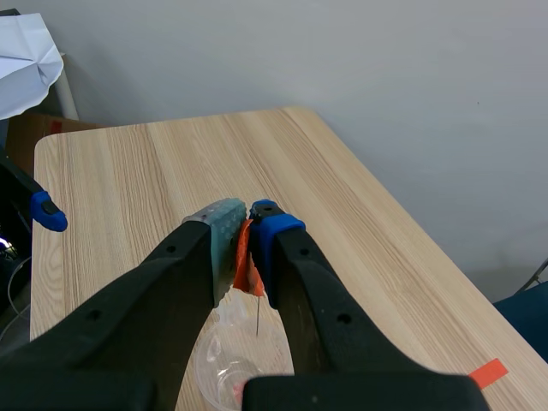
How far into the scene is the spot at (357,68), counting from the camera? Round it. 30 inches
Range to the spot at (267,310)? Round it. 18 inches
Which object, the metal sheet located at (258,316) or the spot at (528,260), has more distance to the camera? the spot at (528,260)
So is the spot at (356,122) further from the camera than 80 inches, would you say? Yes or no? no
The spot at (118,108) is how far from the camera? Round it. 37 inches
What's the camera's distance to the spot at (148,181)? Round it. 23 inches
